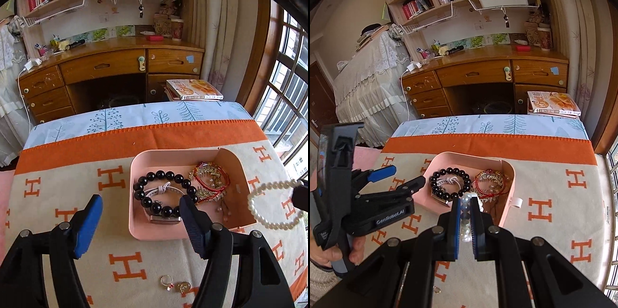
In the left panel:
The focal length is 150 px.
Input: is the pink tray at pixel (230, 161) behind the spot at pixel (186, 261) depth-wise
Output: yes
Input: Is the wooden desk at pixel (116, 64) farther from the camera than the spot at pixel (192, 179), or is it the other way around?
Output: wooden desk at pixel (116, 64)
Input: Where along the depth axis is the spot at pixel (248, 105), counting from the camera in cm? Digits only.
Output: 67.7
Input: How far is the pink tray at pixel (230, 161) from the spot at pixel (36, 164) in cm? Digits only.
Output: 39.1
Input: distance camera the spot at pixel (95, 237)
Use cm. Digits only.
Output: 17.7
